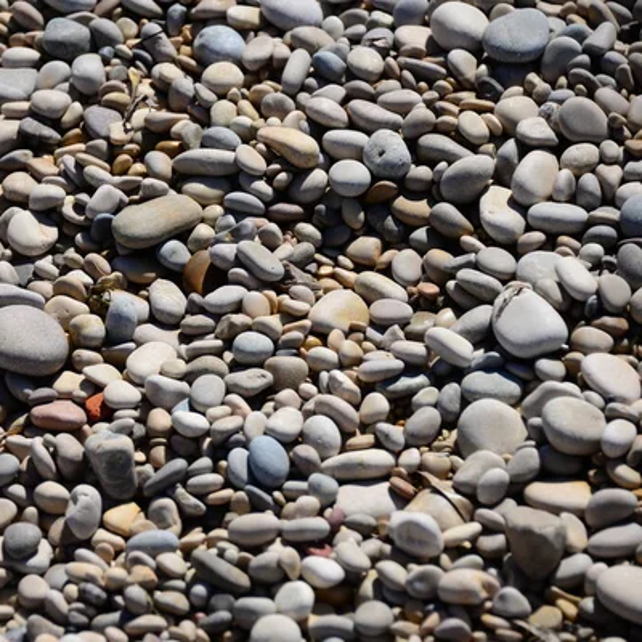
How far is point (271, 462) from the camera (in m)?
1.889
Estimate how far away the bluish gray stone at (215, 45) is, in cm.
209.8
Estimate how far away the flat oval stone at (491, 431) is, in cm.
189.4
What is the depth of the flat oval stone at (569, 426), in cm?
187.2
